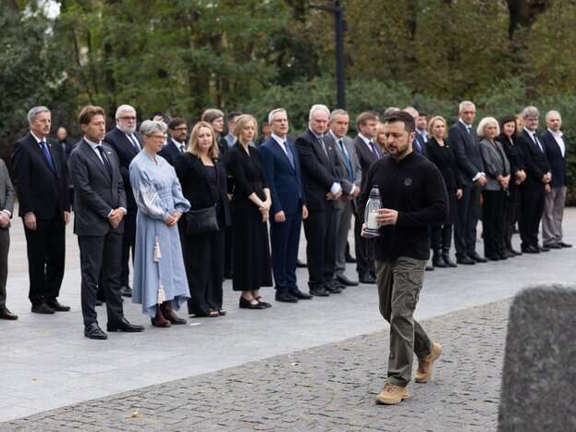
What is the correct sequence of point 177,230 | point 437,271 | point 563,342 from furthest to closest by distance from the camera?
1. point 437,271
2. point 177,230
3. point 563,342

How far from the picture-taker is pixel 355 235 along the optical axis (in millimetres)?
14149

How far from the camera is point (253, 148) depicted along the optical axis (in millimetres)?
11989

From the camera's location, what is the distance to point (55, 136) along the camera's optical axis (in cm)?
3341

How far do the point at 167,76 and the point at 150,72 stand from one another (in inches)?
62.9

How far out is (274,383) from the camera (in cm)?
791

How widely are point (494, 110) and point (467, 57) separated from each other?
7006mm

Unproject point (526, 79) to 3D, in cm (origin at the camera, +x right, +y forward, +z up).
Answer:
(719, 3335, 413)

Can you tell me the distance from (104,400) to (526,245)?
34.9 feet

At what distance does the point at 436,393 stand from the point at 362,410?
28.1 inches

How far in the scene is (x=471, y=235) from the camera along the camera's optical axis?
15.8m

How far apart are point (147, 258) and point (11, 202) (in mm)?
1750

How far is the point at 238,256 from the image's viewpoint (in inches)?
466

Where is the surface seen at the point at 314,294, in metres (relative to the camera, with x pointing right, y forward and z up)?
(0.31, 12.70, -0.90)

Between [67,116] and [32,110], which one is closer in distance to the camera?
[32,110]

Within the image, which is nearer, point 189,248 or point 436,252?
point 189,248

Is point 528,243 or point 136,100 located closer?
point 528,243

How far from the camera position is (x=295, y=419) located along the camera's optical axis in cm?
682

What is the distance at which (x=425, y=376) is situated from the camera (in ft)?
25.8

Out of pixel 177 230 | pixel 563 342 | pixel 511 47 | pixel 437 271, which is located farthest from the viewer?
pixel 511 47

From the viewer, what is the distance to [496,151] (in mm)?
15886

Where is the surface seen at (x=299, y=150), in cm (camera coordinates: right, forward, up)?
(13, 1263, 75)

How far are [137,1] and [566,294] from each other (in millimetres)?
36074
